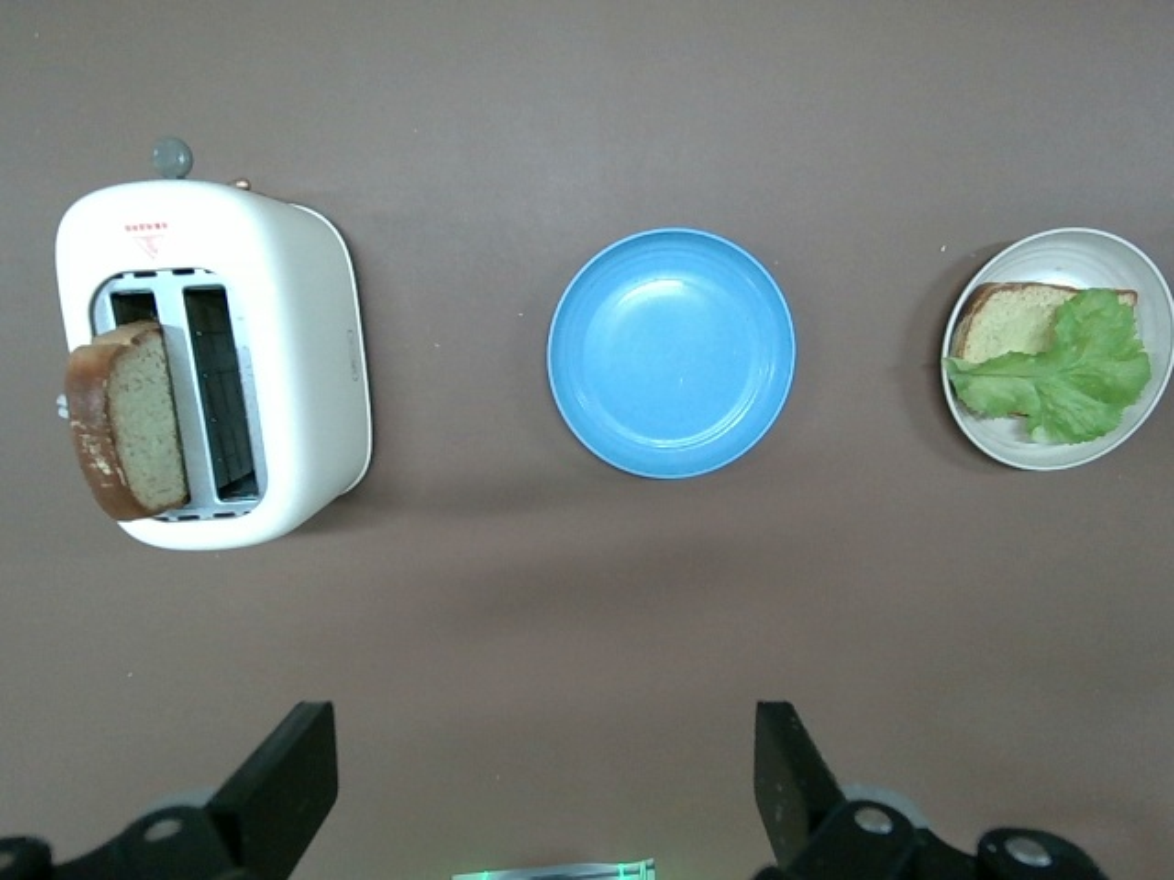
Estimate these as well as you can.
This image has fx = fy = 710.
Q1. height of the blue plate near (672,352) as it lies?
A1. 0.019 metres.

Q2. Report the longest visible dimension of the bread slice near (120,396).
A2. 0.101 metres.

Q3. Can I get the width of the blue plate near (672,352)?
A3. 0.199 metres.

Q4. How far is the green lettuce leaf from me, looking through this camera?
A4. 0.575 metres.

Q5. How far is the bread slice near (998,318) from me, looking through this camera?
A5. 0.580 metres.

